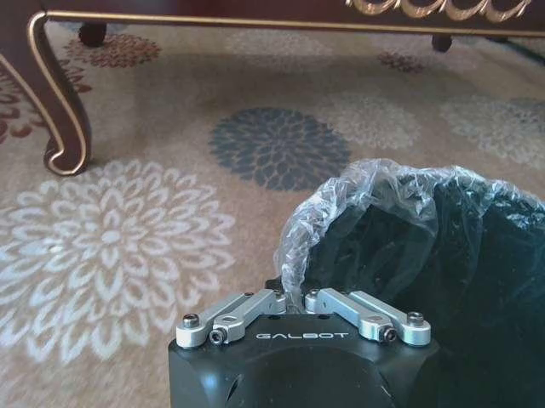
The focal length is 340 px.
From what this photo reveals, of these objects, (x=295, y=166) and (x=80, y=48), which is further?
(x=80, y=48)

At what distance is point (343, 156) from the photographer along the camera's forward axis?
0.893m

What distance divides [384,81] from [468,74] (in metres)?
0.472

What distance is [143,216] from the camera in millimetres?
662

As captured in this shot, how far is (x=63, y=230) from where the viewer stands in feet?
2.010

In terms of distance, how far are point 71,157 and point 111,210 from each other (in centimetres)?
14.9

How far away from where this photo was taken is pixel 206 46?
129.9 centimetres

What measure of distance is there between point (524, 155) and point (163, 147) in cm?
105.6

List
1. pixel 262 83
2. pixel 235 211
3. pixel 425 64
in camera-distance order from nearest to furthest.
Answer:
1. pixel 235 211
2. pixel 262 83
3. pixel 425 64

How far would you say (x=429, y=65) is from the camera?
1.465 m

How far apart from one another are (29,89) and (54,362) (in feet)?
1.481

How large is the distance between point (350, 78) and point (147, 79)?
720 millimetres

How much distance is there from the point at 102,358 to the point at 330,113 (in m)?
0.878

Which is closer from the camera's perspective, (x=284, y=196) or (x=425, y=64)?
(x=284, y=196)

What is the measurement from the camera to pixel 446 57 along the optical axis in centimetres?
157.9

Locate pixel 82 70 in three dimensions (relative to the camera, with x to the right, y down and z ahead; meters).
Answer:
(-0.599, -0.432, 1.038)

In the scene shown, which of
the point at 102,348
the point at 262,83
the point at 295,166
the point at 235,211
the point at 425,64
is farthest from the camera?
the point at 425,64

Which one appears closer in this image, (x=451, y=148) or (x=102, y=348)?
(x=102, y=348)

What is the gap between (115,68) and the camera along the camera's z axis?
3.531 ft

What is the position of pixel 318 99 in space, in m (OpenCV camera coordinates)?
(0.147, -0.362, 1.109)

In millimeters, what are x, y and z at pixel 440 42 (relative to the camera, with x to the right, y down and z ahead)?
(801, -804, 1609)

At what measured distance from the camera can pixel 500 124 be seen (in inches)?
45.21

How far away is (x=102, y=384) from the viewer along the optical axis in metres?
0.447
